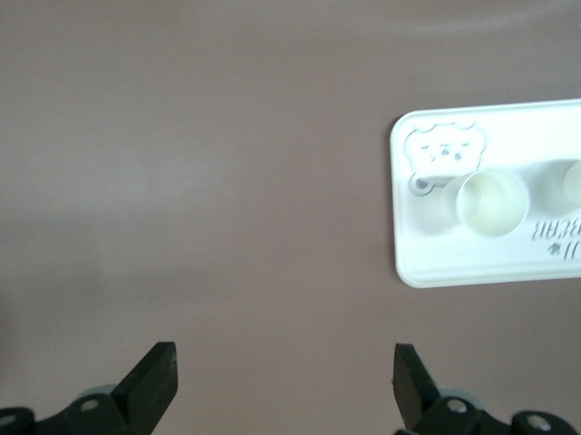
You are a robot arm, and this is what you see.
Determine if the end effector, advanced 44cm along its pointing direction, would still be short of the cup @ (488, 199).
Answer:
no
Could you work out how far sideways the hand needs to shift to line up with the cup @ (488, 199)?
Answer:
right: 23.7cm
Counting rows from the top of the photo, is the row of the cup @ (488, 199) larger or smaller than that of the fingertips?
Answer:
smaller
